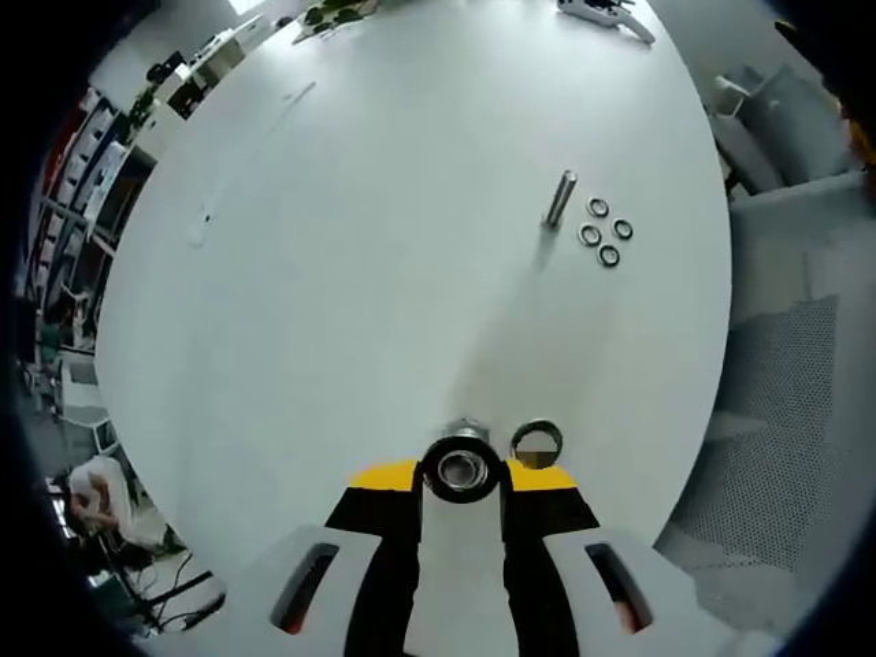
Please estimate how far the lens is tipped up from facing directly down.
12 deg
